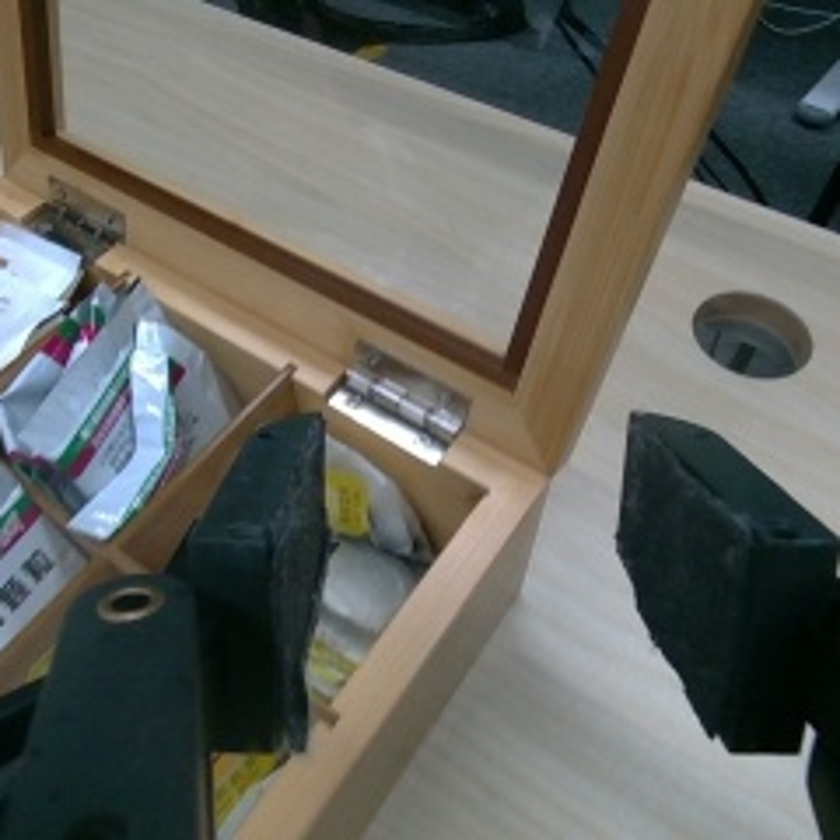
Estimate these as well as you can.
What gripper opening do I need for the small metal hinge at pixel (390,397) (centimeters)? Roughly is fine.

2

